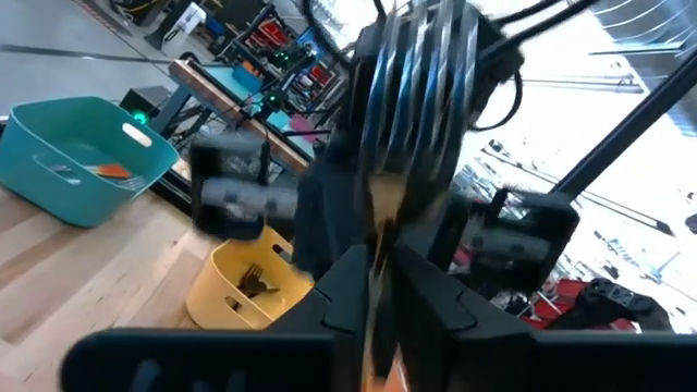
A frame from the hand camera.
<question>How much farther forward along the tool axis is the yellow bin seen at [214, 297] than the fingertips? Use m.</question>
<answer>0.246 metres</answer>
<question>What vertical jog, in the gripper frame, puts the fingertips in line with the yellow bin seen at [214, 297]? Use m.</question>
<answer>0.190 metres down</answer>
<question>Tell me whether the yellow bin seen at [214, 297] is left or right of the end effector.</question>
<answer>Left</answer>
